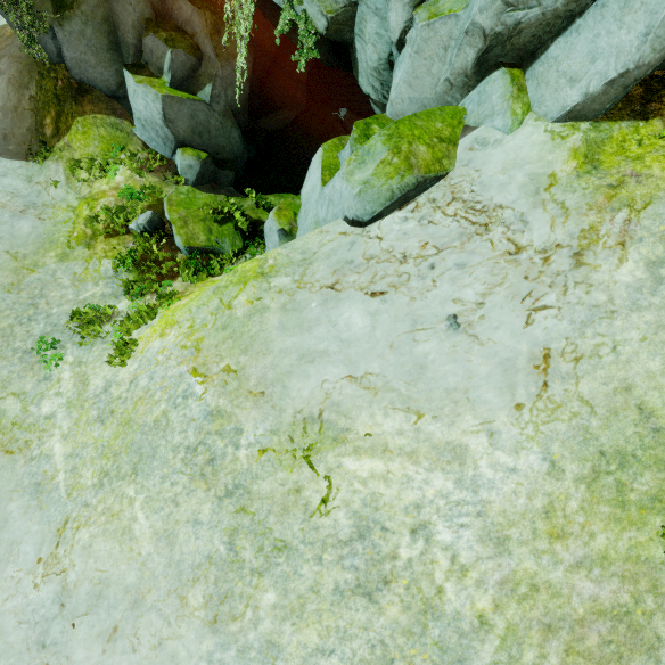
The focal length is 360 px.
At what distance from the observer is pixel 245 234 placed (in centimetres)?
1283

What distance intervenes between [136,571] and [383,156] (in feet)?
27.3

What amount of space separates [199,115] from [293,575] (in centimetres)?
1327

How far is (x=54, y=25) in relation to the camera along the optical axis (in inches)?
432

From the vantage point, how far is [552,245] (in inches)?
219

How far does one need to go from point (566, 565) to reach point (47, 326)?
13.0 metres

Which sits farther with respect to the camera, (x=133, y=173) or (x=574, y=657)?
(x=133, y=173)

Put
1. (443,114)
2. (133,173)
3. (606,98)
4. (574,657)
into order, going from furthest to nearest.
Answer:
1. (133,173)
2. (443,114)
3. (606,98)
4. (574,657)

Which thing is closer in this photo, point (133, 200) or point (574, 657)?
point (574, 657)

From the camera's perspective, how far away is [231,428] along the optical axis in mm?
6506

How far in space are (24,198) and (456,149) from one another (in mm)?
14105

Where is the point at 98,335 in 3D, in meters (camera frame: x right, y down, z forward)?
(-6.68, 0.07, 10.36)

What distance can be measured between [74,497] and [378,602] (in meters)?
6.55

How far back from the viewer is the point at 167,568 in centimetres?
610

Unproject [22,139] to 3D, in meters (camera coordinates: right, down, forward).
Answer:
(-11.14, -6.94, 12.80)

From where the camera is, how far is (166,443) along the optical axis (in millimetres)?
7124

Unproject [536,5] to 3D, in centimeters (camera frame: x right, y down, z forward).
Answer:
(300, -481, 523)

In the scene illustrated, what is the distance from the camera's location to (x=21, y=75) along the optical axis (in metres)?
12.3

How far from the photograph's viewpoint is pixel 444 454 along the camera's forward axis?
5343mm

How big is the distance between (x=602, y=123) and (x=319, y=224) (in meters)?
5.37

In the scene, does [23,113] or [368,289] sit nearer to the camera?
[368,289]

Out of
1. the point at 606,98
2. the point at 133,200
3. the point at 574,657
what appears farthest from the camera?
the point at 133,200

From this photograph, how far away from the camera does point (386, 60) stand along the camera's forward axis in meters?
7.38
